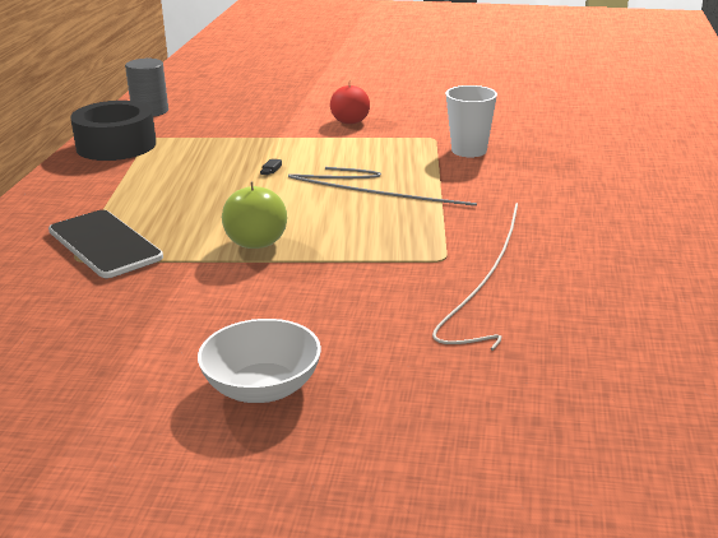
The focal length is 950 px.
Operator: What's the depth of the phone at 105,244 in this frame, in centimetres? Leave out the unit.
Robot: 106.6
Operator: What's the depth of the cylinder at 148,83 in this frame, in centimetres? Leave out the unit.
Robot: 142.7
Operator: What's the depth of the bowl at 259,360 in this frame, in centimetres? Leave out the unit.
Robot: 86.9
